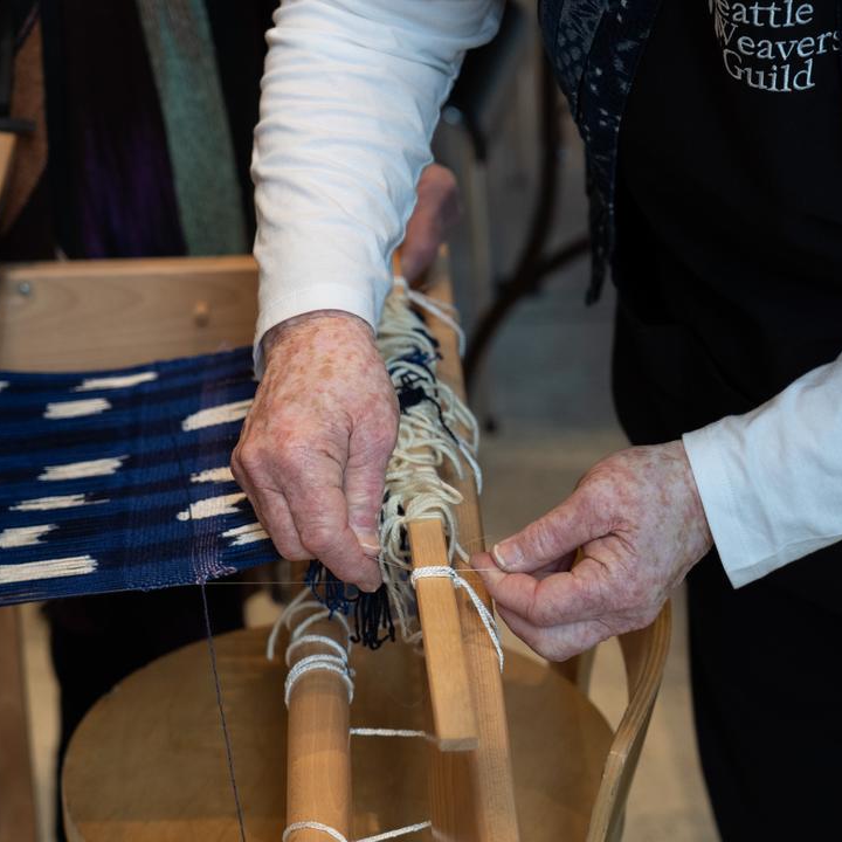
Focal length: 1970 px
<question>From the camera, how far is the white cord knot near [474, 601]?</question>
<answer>The white cord knot near [474, 601] is at a depth of 114.3 cm.</answer>
